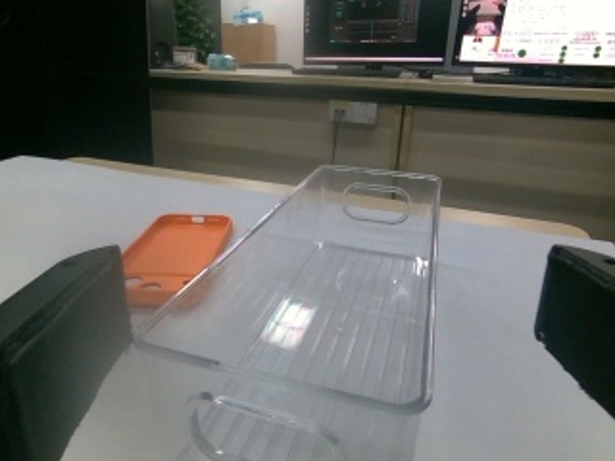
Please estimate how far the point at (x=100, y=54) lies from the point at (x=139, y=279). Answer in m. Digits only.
1.322
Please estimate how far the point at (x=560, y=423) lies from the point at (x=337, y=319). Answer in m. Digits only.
0.132
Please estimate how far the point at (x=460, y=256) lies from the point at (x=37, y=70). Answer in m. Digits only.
1.565
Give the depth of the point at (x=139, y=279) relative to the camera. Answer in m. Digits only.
0.317
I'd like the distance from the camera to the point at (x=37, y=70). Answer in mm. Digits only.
1378
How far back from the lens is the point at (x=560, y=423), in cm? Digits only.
20.9
